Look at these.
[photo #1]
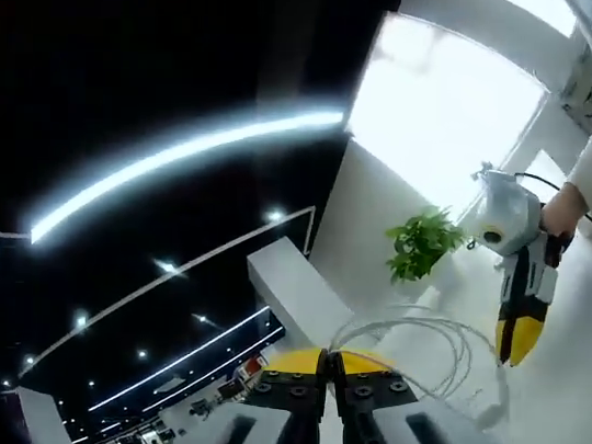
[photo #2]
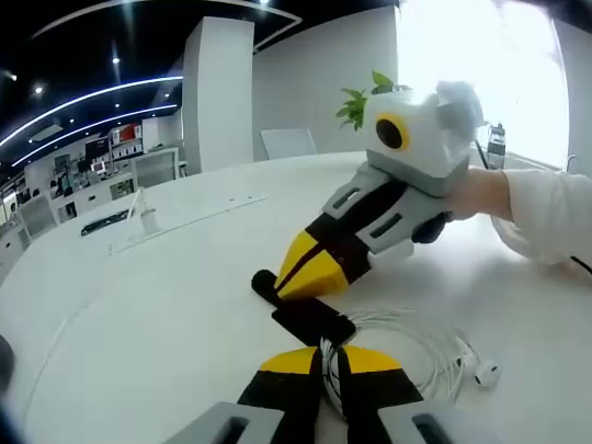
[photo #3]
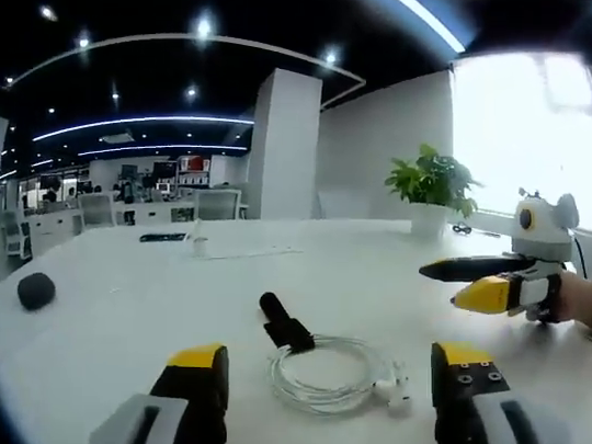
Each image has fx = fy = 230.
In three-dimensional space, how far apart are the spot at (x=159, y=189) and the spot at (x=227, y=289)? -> 5.02 m
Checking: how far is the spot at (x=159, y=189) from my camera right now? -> It's roughly 4.33 m from the lens.
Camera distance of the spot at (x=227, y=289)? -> Roughly 0.28 m.
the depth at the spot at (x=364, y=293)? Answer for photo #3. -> Close to 0.28 m.
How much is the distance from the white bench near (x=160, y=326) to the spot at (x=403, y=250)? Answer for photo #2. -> Roughly 0.18 m.
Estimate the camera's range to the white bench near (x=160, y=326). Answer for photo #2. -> Roughly 0.14 m from the viewpoint.
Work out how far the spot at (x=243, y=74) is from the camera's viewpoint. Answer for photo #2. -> Around 2.35 m.
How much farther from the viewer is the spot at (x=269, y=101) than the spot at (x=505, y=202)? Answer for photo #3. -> Just about 1.25 m.
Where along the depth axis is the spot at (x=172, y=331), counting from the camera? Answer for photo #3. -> Around 0.18 m.
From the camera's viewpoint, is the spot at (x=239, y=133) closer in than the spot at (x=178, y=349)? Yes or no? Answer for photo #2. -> No.
